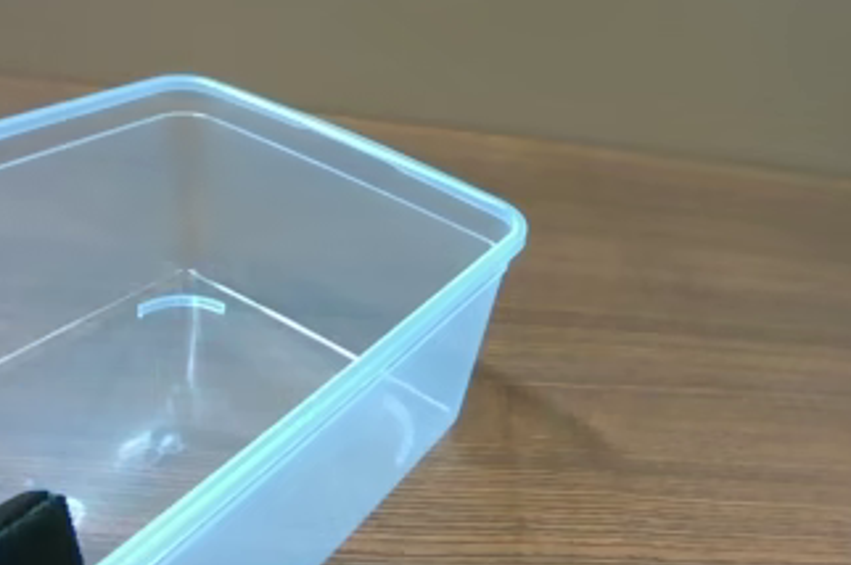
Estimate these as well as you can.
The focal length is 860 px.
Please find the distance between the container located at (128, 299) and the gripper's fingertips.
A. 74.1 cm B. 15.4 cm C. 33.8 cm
C
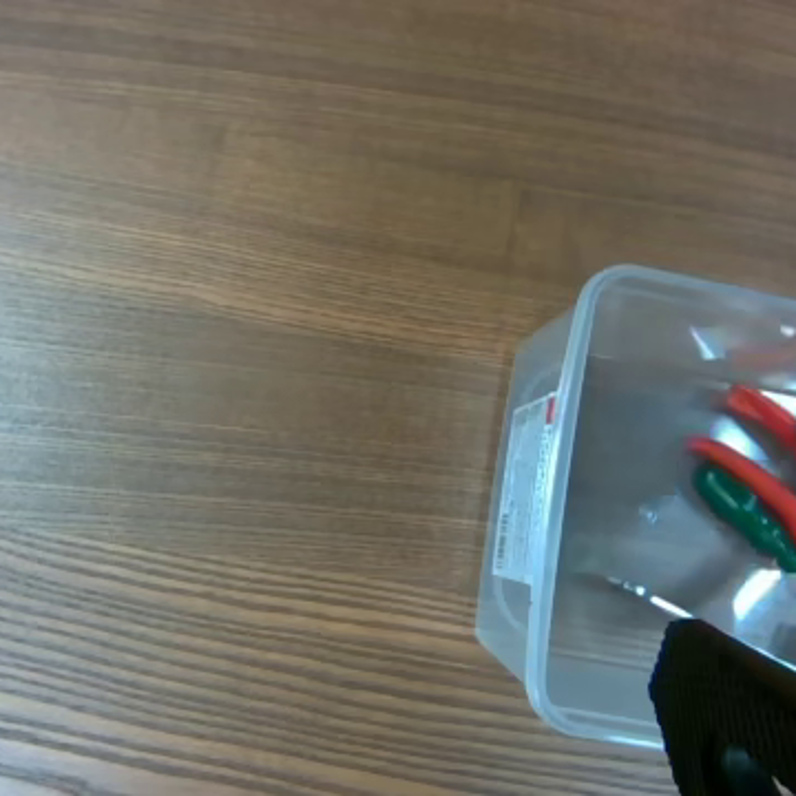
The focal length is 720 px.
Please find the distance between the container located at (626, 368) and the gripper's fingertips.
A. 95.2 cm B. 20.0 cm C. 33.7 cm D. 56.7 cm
C
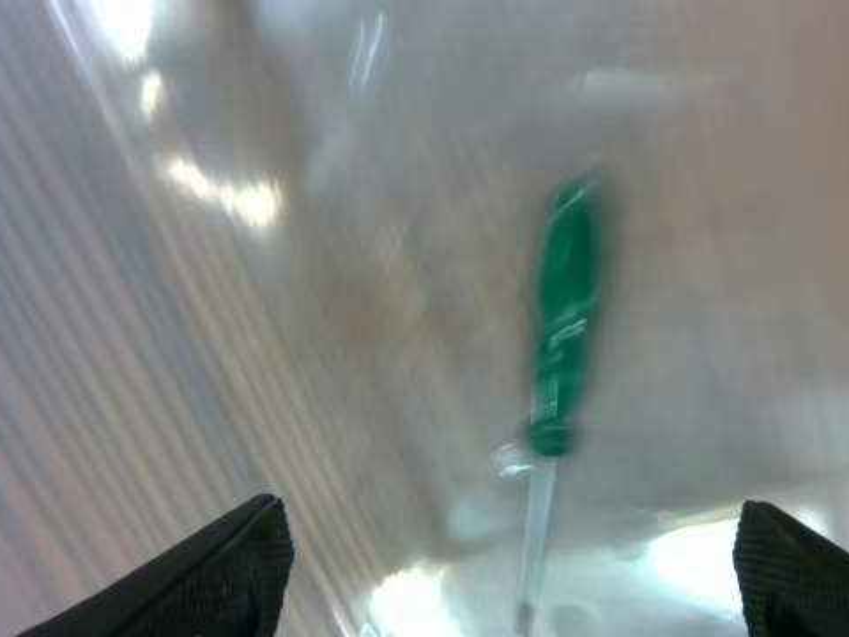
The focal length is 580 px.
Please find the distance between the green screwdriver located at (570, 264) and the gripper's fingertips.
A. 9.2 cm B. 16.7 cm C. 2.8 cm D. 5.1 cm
A
